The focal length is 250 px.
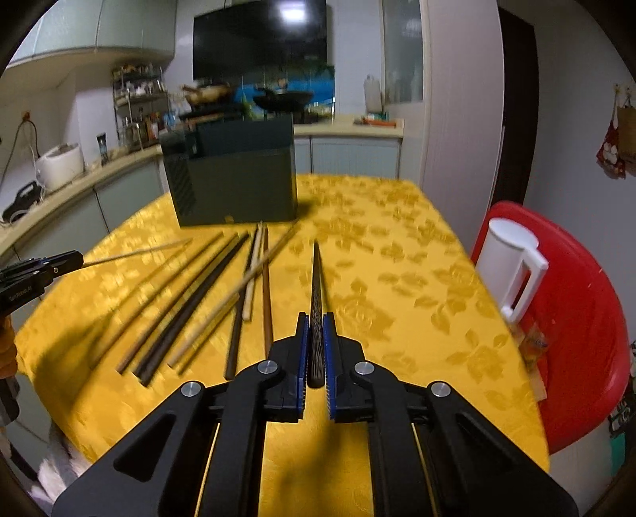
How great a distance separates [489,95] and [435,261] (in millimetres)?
752

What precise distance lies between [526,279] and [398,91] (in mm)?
1029

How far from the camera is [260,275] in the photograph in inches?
10.73

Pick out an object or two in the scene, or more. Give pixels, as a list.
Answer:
- dark patterned chopstick (316, 286)

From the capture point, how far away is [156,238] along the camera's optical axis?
361 millimetres

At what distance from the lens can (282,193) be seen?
349 mm

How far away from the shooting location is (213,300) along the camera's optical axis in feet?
0.78

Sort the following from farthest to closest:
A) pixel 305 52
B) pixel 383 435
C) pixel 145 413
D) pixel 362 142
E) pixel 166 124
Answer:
pixel 166 124, pixel 305 52, pixel 362 142, pixel 145 413, pixel 383 435

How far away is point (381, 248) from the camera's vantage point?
0.31 meters

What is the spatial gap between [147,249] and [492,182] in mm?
1042

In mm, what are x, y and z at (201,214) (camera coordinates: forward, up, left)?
(371, 77, 190)

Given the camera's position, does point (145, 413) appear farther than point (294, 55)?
No

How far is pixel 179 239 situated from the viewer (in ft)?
1.15

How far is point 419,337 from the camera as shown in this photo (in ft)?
0.64

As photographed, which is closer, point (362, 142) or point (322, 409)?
point (322, 409)

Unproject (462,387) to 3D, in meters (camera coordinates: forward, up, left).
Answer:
(0.148, -0.099, -0.115)

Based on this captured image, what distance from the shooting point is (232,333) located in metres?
0.20

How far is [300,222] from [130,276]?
0.27 meters
